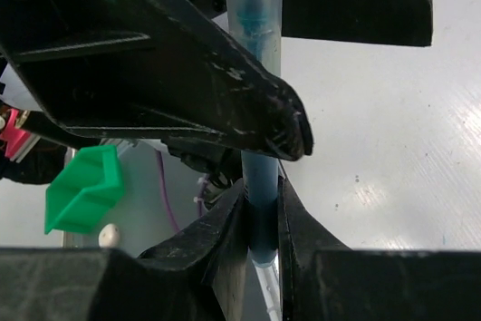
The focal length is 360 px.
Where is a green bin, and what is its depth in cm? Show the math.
Position in the image: (86, 189)
Edges: (53, 229), (116, 154)
Span in the image = √((116 − 53)² + (229 − 154)²) = 98 px
Actual span ≈ 19.0 cm
Depth = focal length × actual span ÷ span in the image = 360 × 19.0 ÷ 98 = 69.8 cm
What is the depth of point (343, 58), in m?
0.513
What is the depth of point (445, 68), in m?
0.412
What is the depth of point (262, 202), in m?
0.118
